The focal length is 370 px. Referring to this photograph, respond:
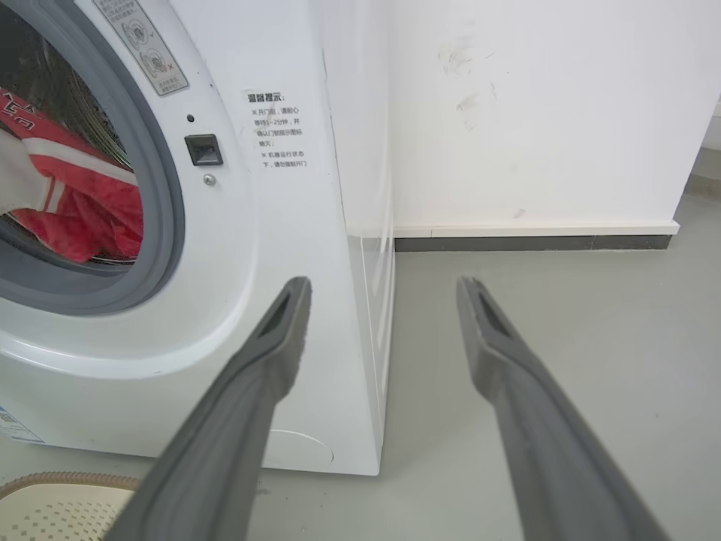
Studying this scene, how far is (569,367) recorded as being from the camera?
2.121 feet

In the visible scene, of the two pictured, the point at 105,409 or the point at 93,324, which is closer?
the point at 93,324

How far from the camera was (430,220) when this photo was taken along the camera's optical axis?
92.5cm

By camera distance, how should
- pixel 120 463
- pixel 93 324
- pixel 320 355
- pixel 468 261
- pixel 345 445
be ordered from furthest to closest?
pixel 468 261 → pixel 120 463 → pixel 345 445 → pixel 93 324 → pixel 320 355

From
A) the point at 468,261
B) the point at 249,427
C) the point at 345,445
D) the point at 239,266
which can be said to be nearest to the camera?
the point at 249,427

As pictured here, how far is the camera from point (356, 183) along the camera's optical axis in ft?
1.060

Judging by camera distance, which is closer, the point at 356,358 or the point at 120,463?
the point at 356,358

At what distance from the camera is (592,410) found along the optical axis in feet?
1.891

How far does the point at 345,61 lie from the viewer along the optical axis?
0.902 ft

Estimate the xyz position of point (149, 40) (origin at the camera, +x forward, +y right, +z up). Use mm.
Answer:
(233, -133, 145)

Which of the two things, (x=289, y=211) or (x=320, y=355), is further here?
(x=320, y=355)

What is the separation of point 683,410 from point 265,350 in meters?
0.735

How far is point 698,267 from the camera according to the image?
80.2 cm

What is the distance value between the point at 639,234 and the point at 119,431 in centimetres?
110.1

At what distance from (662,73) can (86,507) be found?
1.144 m

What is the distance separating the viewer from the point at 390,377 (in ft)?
2.233

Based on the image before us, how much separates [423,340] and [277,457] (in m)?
0.352

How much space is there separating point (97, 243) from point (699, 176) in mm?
1441

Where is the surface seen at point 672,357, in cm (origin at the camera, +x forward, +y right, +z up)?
(63.1, 56.1, -15.7)

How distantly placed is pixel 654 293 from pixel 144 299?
3.042 feet

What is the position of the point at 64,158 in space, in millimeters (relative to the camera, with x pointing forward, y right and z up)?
(348, -275, 104)

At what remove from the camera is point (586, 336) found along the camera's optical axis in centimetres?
69.6

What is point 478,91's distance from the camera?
2.398ft
